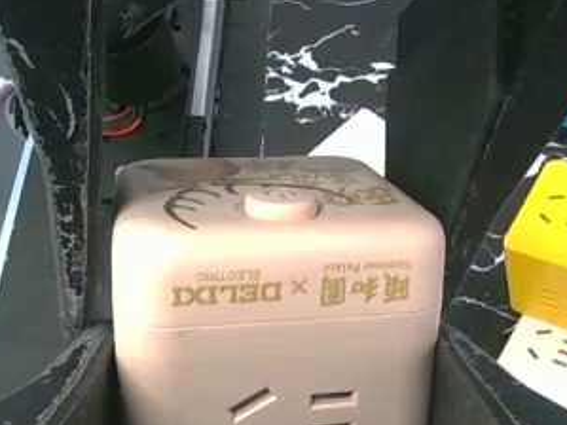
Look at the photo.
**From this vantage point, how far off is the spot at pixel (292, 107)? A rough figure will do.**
Roughly 21 in

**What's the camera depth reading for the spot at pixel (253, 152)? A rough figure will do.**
Roughly 20 in

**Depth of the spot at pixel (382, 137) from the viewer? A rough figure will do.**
Roughly 18 in

